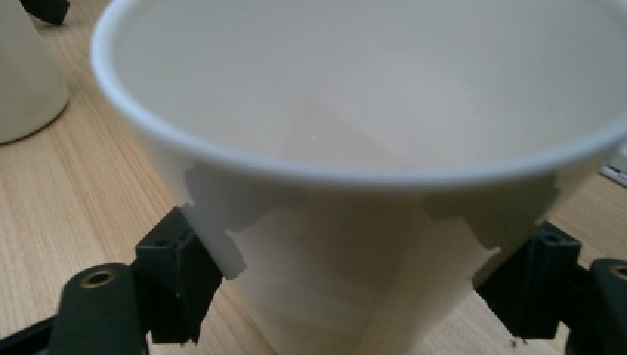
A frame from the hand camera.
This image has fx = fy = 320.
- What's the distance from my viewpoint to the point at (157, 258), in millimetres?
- About 65 mm
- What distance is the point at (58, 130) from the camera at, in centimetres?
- About 18.6 cm
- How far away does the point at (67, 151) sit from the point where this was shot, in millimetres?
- About 176 mm
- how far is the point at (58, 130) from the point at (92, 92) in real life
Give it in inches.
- About 1.4 in
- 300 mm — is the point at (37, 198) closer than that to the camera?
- Yes
